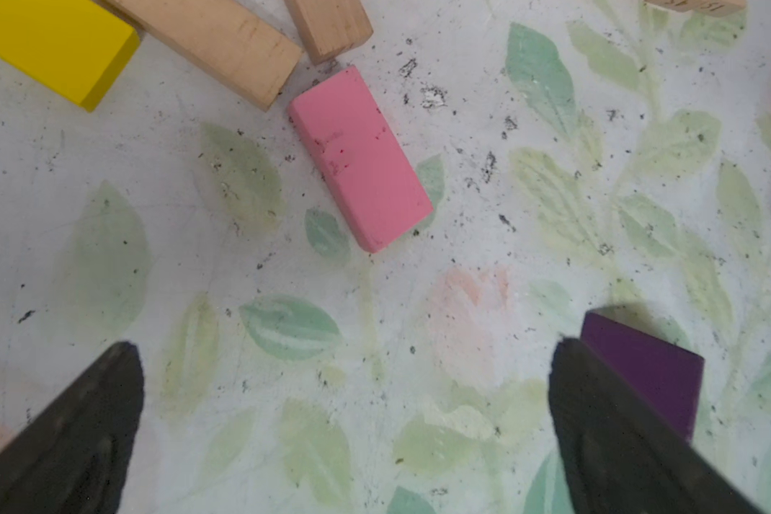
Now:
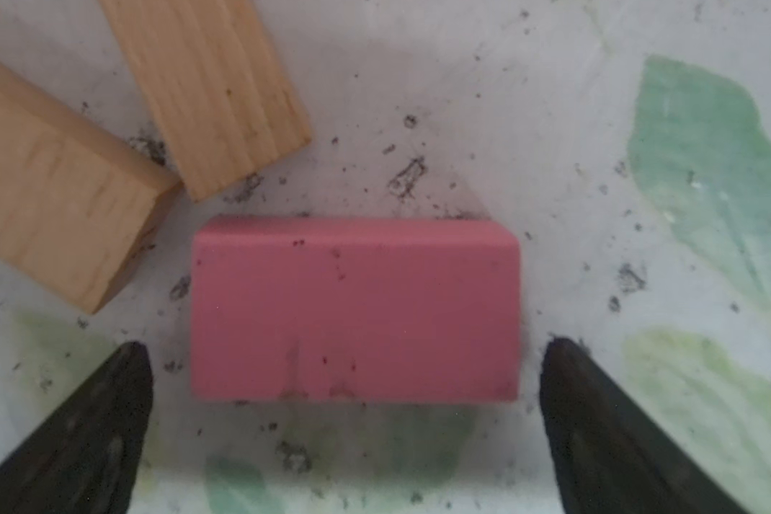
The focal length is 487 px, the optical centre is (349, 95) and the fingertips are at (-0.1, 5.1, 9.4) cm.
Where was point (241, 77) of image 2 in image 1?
[343, 1]
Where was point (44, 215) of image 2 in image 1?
[246, 55]
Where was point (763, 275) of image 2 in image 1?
[566, 125]
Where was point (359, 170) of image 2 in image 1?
[385, 62]
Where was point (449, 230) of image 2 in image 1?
[428, 94]
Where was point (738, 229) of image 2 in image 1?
[554, 103]
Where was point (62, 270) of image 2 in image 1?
[254, 82]
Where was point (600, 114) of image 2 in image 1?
[493, 46]
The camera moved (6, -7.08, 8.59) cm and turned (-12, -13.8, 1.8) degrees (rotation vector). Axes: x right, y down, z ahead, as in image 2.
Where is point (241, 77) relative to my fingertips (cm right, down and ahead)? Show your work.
Match in image 1: (343, 1)
Lens distortion: small
Without the rotation = (343, 1) rotated by (12, 13.8, -1.8) degrees = (461, -117)
Disparity in x = 461 - 241 = 220 px
Pixels from centre = 461 - 349 = 112 px
Depth = (focal length * move right - pixels from centre * move ahead) / disparity = (487 * 6 - 112 * 8.59) / 220 = (2922 - 962.08) / 220 = 1959.92 / 220 = 8.9 cm
Right of the camera = (x - centre x) * depth / focal length = (241 - 349) * 8.9 / 487 = -2.0 cm
Down from the camera = (y - centre y) * depth / focal length = (77 - 95) * 8.9 / 487 = -0.3 cm
Offset = (right, down, depth) - fingertips = (-2.0, -0.3, 8.9) - (-0.1, 5.1, 9.4) = (-1.9, -5.4, -0.5) cm
Between the fingers? no
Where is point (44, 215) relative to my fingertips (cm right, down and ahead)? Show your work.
Match in image 1: (246, 55)
Lens distortion: small
Without the rotation = (246, 55) rotated by (12, 13.8, -1.8) degrees = (361, -48)
Disparity in x = 361 - 44 = 317 px
Pixels from centre = 361 - 349 = 12 px
Depth = (focal length * move right - pixels from centre * move ahead) / disparity = (487 * 6 - 12 * 8.59) / 317 = (2922 - 103.08) / 317 = 2818.92 / 317 = 8.9 cm
Right of the camera = (x - centre x) * depth / focal length = (44 - 349) * 8.9 / 487 = -5.6 cm
Down from the camera = (y - centre y) * depth / focal length = (215 - 95) * 8.9 / 487 = 2.2 cm
Offset = (right, down, depth) - fingertips = (-5.6, 2.2, 8.9) - (-0.1, 5.1, 9.4) = (-5.5, -2.9, -0.5) cm
Between the fingers? no
